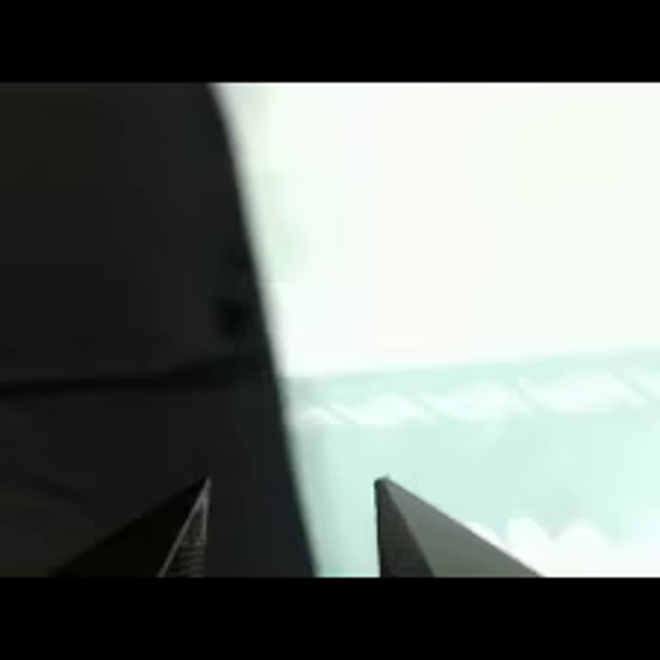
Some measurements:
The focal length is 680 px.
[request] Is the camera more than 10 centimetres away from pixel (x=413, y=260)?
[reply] yes
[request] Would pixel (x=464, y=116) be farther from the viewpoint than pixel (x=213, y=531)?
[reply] no
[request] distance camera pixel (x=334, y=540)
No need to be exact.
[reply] around 31 centimetres
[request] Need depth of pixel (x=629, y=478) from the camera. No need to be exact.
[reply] around 25 centimetres
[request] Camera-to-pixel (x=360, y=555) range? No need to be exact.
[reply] around 31 centimetres
